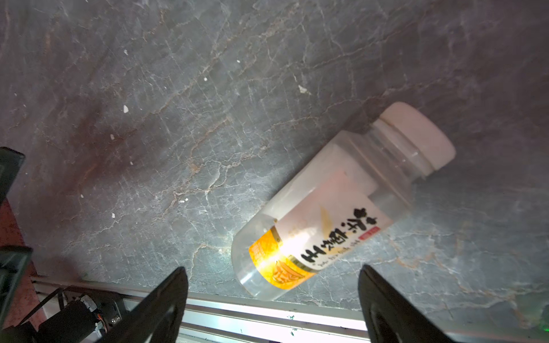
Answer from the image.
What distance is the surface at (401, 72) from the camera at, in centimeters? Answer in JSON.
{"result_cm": 12.6}

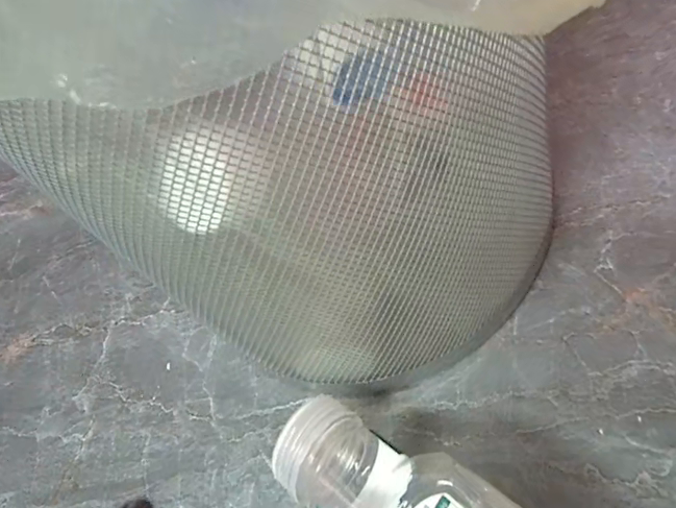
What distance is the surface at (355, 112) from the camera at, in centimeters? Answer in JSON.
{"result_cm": 20.9}

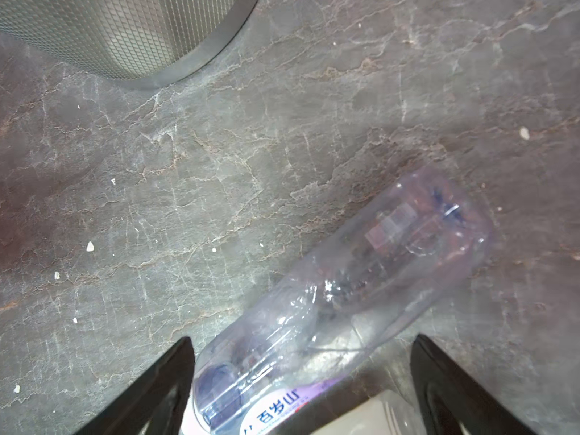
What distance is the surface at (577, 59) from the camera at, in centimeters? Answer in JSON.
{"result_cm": 11.9}

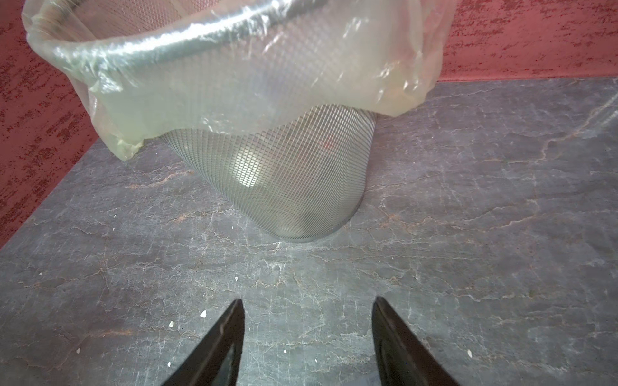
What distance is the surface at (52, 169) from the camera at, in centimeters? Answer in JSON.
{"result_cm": 55.4}

